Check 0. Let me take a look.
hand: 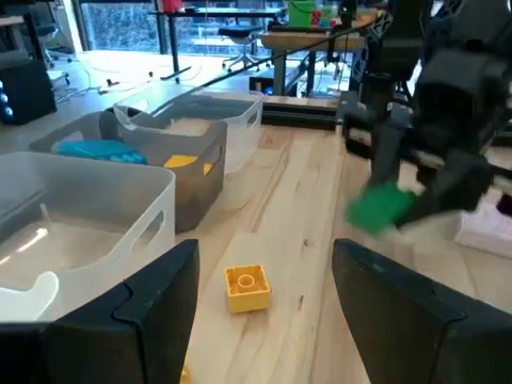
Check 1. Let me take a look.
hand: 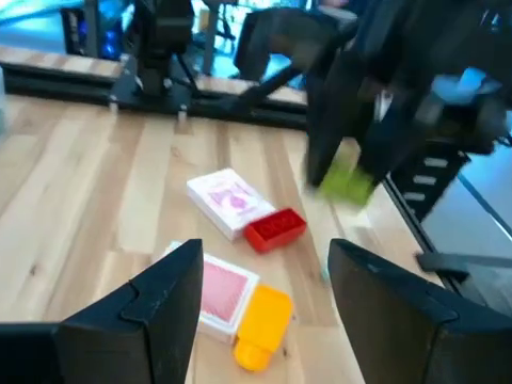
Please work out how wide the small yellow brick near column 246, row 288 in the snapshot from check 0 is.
The breadth of the small yellow brick near column 246, row 288 in the snapshot from check 0 is about 35 mm.

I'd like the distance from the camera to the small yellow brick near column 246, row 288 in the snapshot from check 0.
The picture puts the small yellow brick near column 246, row 288 in the snapshot from check 0 at a depth of 271 mm.

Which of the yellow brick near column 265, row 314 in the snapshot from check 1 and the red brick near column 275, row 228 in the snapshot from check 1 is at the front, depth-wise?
Of the yellow brick near column 265, row 314 in the snapshot from check 1 and the red brick near column 275, row 228 in the snapshot from check 1, the lower depth value goes to the yellow brick.

